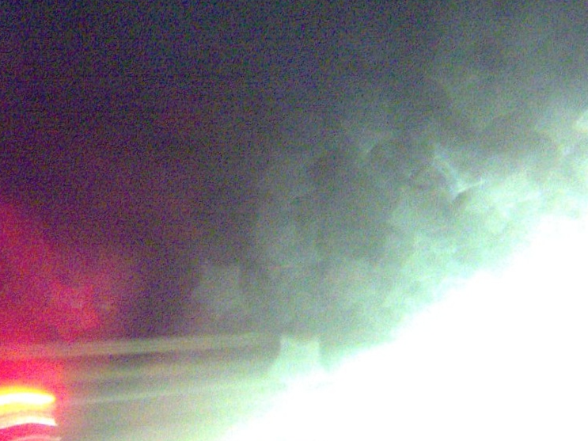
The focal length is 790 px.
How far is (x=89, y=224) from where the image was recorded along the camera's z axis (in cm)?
2645

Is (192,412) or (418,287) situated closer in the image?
(192,412)

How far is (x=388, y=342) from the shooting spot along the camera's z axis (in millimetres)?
26715

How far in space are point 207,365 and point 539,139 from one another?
3609 centimetres

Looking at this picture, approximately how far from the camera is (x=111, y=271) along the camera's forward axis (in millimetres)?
22101

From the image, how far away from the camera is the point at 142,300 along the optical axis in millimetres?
23011

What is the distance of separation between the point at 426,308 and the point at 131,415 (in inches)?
1032

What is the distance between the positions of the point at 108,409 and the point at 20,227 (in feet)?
41.6

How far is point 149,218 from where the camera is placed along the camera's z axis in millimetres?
25408

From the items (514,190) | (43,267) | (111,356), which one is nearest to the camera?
(111,356)

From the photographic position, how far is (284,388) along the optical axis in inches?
521

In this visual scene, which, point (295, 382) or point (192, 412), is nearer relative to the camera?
point (192, 412)

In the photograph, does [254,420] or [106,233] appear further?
[106,233]

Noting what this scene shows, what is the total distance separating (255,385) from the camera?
13561 millimetres

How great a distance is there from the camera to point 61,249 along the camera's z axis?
23093 mm

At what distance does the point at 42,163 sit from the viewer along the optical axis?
21621 millimetres

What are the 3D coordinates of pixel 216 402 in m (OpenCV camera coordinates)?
(-1.13, 2.55, 11.23)

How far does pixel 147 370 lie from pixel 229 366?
2534 mm

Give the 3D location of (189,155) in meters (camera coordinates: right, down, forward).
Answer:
(-3.20, -1.89, 23.93)

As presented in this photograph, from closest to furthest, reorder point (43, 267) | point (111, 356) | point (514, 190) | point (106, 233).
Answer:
point (111, 356) → point (106, 233) → point (43, 267) → point (514, 190)

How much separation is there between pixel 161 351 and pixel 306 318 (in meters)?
9.31

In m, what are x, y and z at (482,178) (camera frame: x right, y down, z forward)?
(9.47, -1.97, 41.65)

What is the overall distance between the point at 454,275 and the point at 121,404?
31.8 metres
